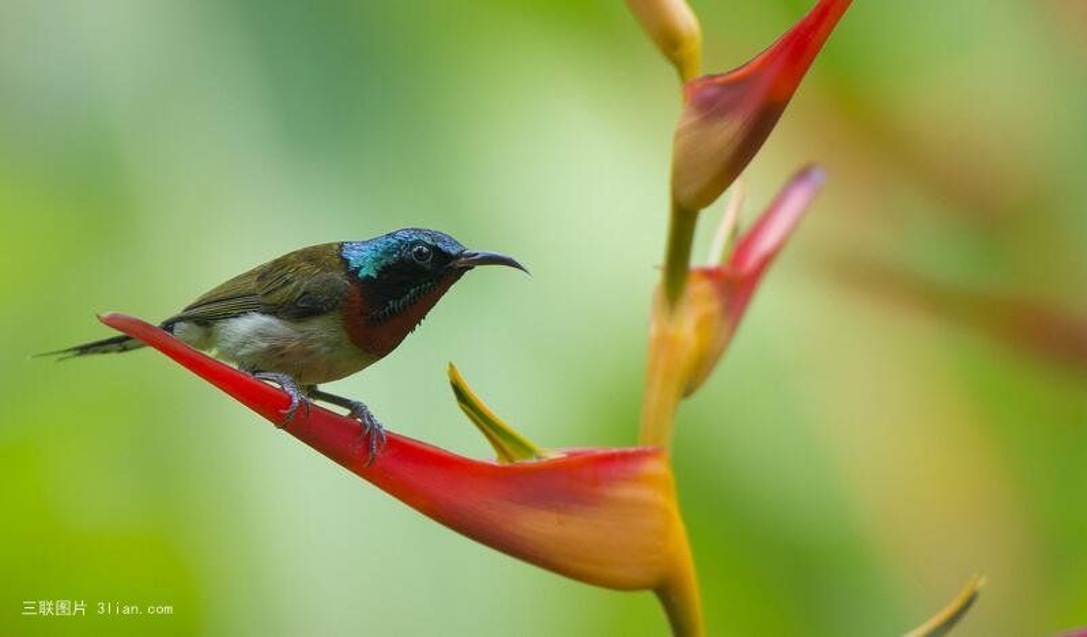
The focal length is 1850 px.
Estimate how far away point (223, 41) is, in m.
0.540
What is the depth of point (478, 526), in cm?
31.4
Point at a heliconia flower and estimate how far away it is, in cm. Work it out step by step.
Position in the image: (504, 498)
Opposite edges: (99, 319), (691, 564)
Span in the image = sqrt((691 - 99)^2 + (564 - 319)^2) = 641 px
True span ≈ 10.8 cm
Distance from the camera = focal length * true span / span in the image = 1850 * 10.8 / 641 = 31.2 cm
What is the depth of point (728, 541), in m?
0.533
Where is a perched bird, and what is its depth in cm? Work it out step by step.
Position in the image: (323, 313)
Opposite edges: (53, 354), (514, 260)
Span in the image = sqrt((514 - 53)^2 + (354 - 260)^2) = 470 px
True span ≈ 10.2 cm
Distance from the camera = focal length * true span / span in the image = 1850 * 10.2 / 470 = 40.1 cm
